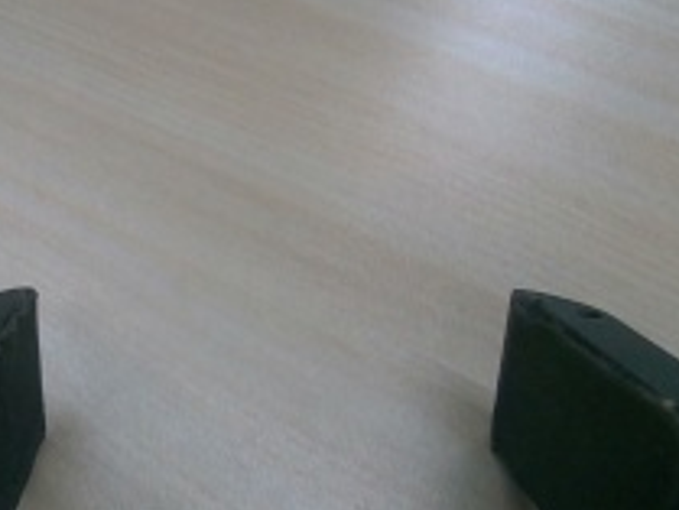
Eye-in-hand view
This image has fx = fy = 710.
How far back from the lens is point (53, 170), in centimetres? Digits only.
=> 12.8
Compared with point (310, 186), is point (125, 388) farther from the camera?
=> No.
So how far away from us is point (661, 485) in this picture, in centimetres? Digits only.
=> 6.8
